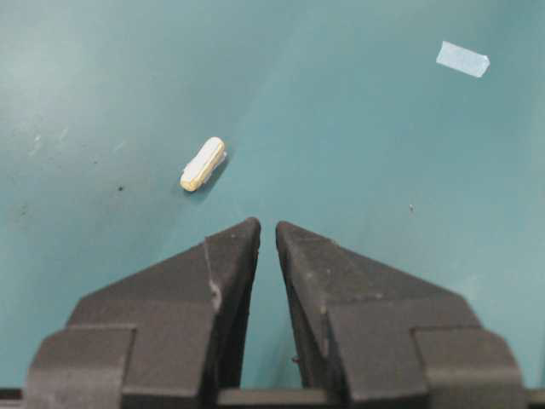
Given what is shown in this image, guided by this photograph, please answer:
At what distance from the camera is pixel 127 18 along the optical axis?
24.6cm

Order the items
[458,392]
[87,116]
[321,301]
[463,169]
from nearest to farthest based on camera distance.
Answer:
[458,392], [321,301], [87,116], [463,169]

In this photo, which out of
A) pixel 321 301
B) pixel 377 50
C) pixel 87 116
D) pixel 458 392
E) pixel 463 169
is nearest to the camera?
pixel 458 392

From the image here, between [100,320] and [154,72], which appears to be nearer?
[100,320]

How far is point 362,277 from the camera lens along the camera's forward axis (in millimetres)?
105

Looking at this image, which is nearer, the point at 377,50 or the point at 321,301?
the point at 321,301

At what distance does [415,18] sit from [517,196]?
0.364 feet

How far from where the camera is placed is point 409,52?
0.905 feet

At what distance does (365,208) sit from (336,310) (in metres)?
0.132

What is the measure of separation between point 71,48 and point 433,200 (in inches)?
6.42

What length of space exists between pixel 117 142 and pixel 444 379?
0.544 ft

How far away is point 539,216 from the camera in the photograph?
239 mm

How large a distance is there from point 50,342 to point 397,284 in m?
0.059

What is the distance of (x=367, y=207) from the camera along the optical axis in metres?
0.222

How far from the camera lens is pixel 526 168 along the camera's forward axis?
25.3cm

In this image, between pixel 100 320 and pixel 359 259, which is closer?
pixel 100 320

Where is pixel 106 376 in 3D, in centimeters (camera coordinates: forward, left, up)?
(7.8, 2.3, -2.3)

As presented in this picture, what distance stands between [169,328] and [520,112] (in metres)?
0.241

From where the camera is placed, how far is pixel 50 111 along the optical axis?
0.698ft

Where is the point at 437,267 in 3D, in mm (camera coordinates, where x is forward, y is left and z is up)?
(214, -65, -21)

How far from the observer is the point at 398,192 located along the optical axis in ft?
0.752

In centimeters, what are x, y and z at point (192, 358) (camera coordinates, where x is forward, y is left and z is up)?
(8.3, 1.2, -2.2)

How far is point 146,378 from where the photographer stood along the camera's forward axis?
0.255ft
